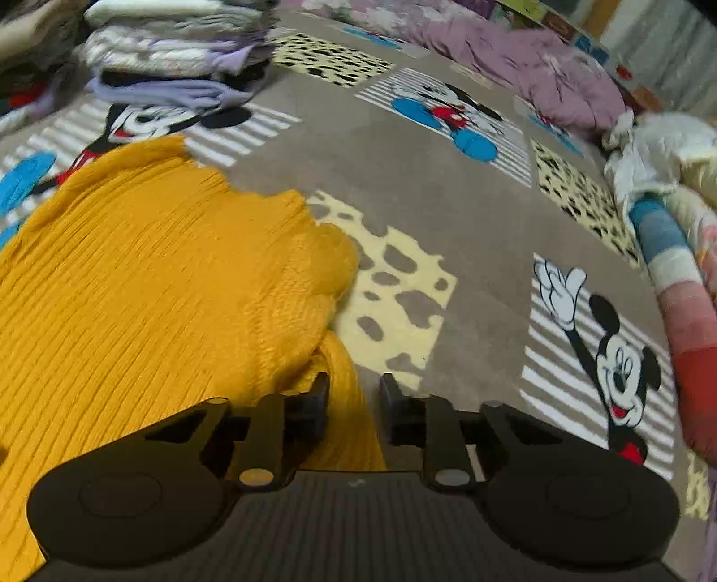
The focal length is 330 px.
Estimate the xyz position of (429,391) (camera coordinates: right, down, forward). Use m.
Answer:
(0.049, 0.059, 0.207)

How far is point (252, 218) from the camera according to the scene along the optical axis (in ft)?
0.671

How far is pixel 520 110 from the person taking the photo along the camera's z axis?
0.731 m

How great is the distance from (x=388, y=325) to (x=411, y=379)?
4.1 cm

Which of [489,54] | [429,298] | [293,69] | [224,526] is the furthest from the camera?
[489,54]

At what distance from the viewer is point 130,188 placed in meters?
0.197

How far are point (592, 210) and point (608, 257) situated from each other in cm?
13.7

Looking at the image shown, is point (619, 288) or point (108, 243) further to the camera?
point (619, 288)

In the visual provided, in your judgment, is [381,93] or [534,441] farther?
[381,93]

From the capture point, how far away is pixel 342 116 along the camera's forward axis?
0.378 m

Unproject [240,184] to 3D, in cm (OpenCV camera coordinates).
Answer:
(-9.6, -9.9, 25.9)

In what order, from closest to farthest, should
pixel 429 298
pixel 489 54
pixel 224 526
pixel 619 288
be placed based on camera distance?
pixel 224 526 → pixel 429 298 → pixel 619 288 → pixel 489 54

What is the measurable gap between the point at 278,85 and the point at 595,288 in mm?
509

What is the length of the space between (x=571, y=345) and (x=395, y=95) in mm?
459

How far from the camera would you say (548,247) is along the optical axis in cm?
35.2

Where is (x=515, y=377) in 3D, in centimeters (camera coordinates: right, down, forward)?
(12.5, 5.9, 23.3)

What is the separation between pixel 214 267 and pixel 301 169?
0.515 ft

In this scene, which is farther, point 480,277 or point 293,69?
point 293,69

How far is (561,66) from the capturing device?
0.800 meters

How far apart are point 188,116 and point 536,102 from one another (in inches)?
40.94

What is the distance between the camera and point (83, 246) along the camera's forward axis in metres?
0.162

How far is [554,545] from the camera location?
3.4cm

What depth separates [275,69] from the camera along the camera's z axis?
0.430 meters
